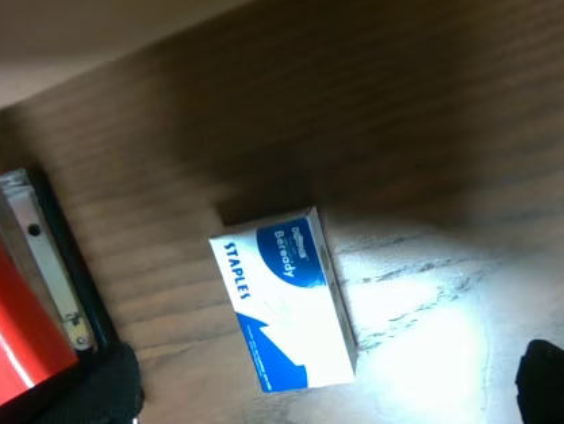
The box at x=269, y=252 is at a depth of 12 cm.
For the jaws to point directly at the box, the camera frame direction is up.
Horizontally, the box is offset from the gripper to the left.
